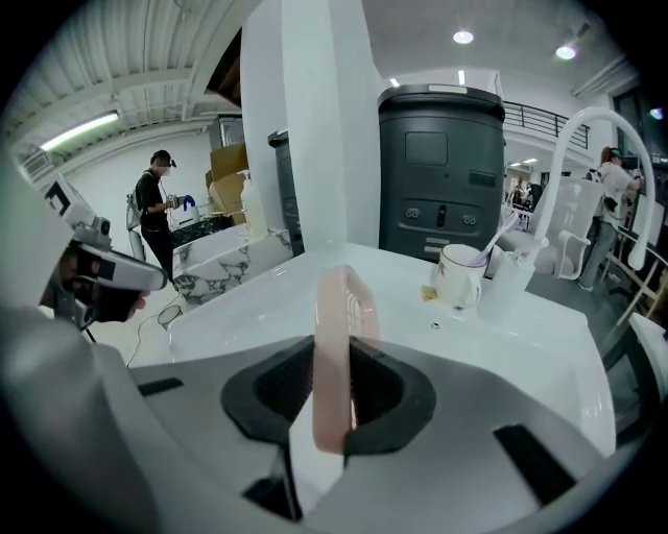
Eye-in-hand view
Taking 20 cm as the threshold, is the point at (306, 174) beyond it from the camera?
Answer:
yes
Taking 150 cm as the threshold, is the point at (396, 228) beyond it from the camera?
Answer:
no
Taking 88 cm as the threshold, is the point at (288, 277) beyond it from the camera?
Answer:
no
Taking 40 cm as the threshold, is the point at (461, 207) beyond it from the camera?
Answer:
yes
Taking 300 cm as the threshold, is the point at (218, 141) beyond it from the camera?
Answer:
no
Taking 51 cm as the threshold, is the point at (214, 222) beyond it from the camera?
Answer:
yes
